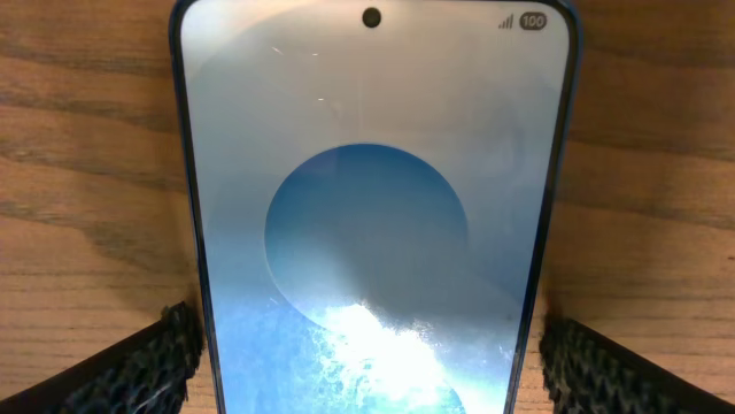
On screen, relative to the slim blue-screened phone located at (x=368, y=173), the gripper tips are lower.
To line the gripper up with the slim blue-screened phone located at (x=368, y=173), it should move 0.1 centimetres to the right and 4.5 centimetres up.
